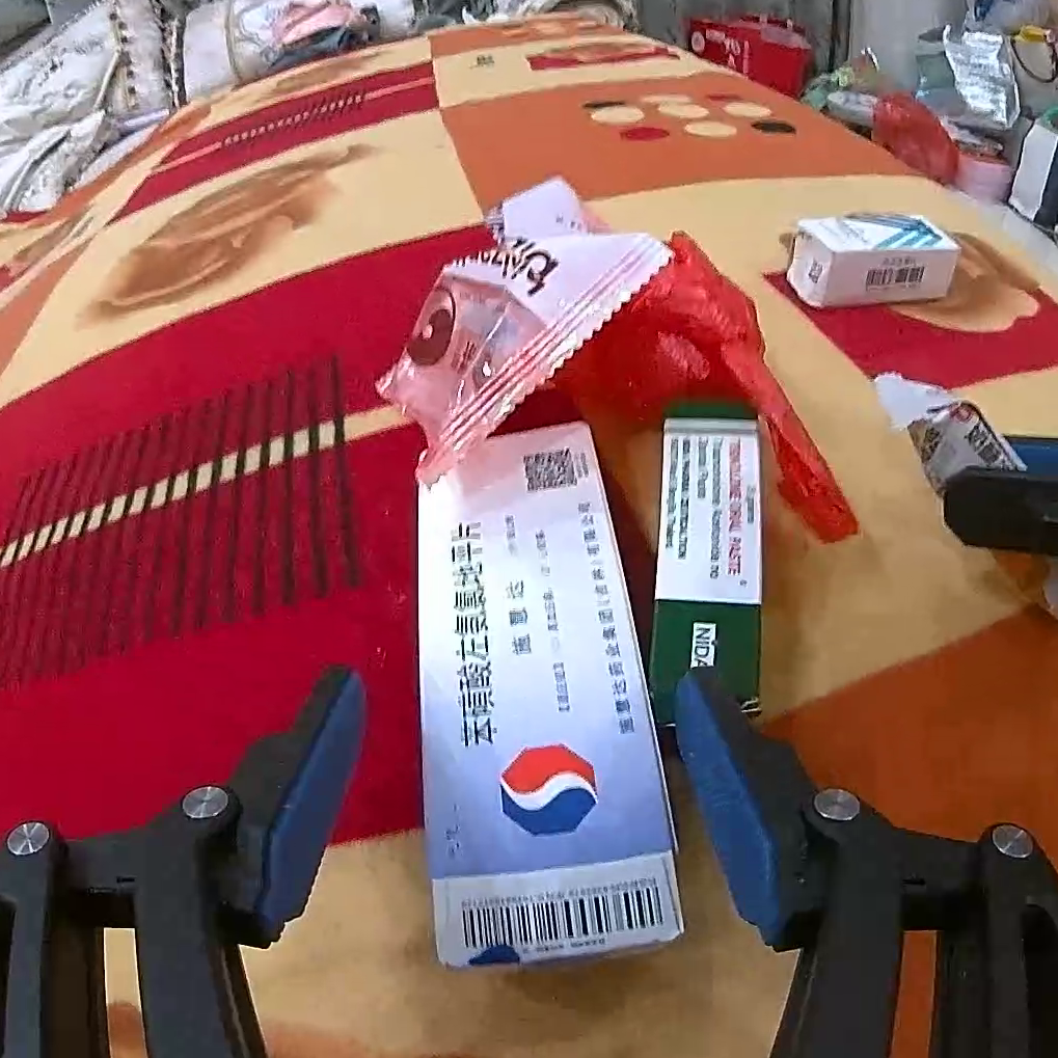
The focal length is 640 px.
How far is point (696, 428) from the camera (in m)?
0.16
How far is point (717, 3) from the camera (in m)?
1.59
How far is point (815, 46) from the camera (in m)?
1.68
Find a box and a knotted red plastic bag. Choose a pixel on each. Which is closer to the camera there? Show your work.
Box: at (547, 816), depth ≈ 11.1 cm
Knotted red plastic bag: at (685, 337), depth ≈ 15.4 cm
Comparison: 11.1 < 15.4
Closer: box
